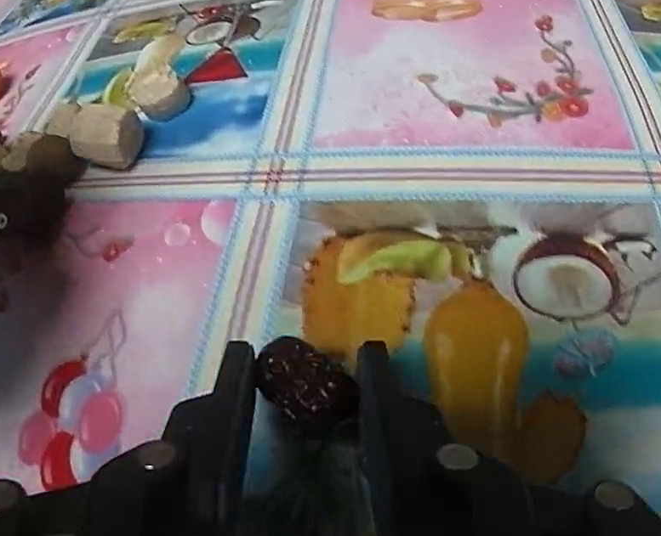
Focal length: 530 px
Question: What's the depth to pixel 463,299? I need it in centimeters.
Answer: 14.8 cm

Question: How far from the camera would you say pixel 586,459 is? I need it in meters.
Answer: 0.117 m

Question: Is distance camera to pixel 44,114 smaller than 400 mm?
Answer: yes

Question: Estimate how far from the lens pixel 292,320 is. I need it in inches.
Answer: 6.0 in

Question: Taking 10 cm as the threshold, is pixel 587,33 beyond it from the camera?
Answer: yes

